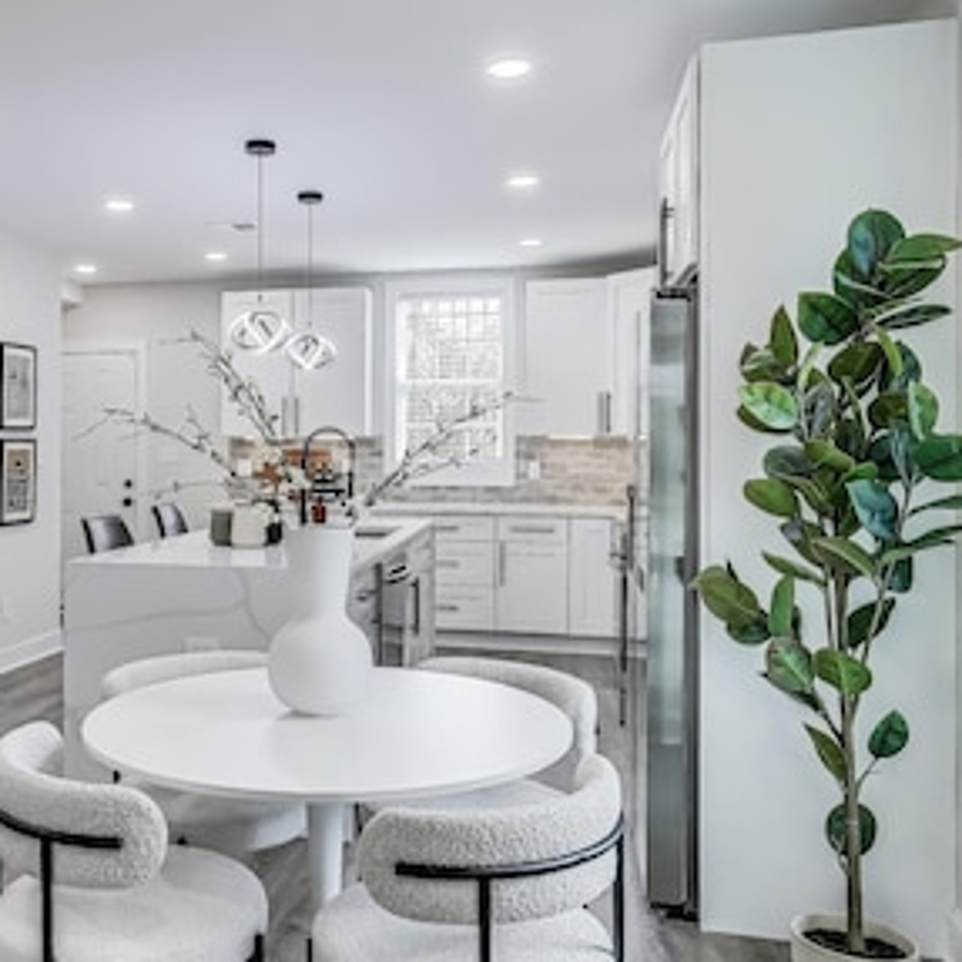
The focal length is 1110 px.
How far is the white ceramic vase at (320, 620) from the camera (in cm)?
232.8
